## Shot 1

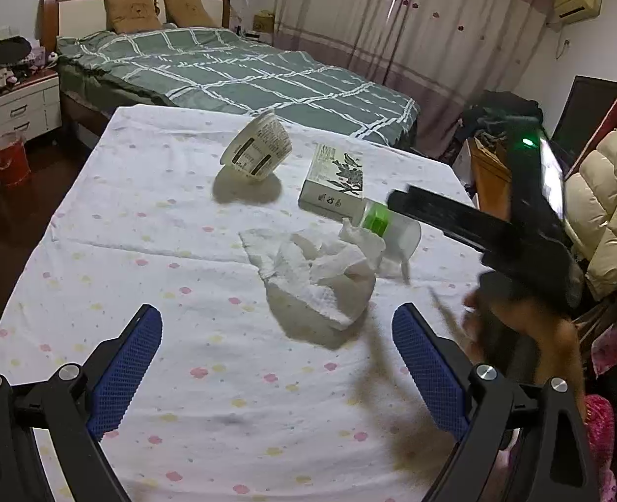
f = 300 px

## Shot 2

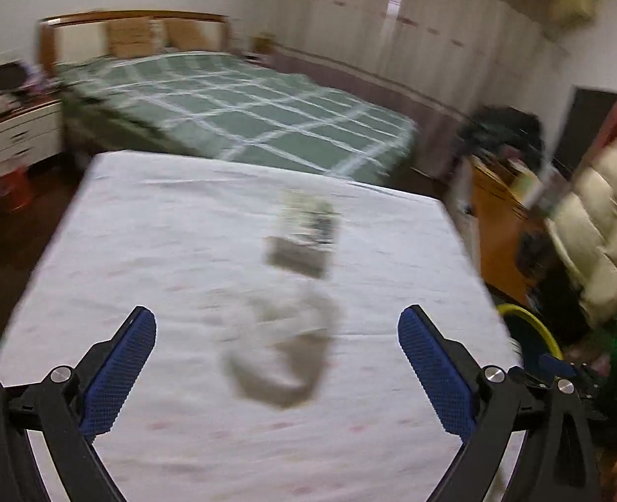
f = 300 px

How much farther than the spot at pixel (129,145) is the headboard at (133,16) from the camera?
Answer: 0.428 m
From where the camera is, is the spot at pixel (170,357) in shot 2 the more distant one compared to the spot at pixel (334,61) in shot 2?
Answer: no
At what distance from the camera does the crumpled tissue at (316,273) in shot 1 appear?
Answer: 0.254 m
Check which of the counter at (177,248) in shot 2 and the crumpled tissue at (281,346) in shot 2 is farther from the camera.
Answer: the counter
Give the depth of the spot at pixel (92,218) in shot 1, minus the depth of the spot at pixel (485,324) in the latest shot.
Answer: -0.144 m
